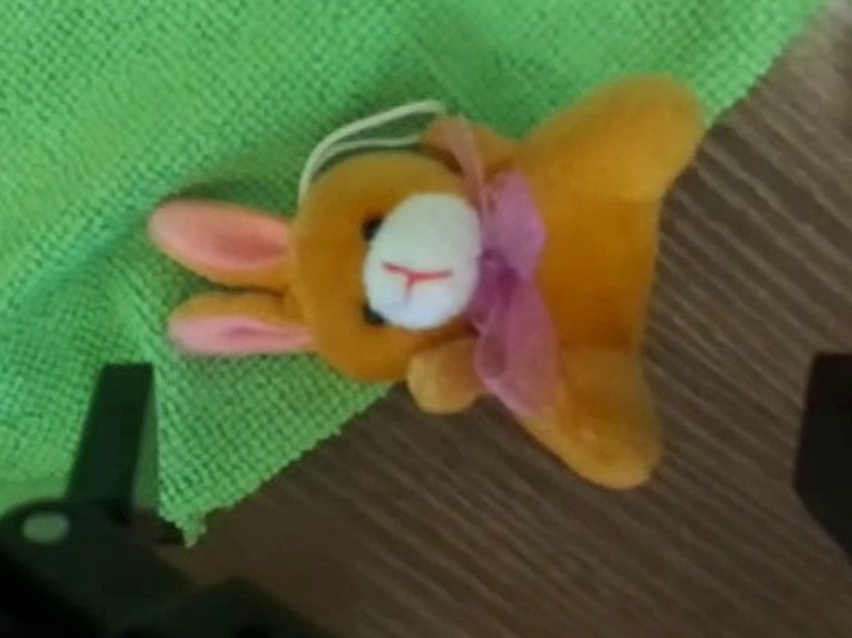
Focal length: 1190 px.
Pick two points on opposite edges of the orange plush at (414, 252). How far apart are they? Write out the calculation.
Actual size: about 8.2 cm
Endpoints: (152, 217), (649, 284)
Size in the image = sqrt((649 - 152)^2 + (284 - 217)^2) = 501 px
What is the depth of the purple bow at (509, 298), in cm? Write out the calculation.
Actual size: about 3.6 cm
Endpoints: (496, 176), (522, 413)
Size in the image = sqrt((522 - 496)^2 + (413 - 176)^2) = 238 px
Depth = focal length * actual size / size in the image = 1190 * 3.6 / 238 = 18.0 cm
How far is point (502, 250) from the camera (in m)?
0.176
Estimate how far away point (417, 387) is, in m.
0.182
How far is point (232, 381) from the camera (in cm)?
21.5
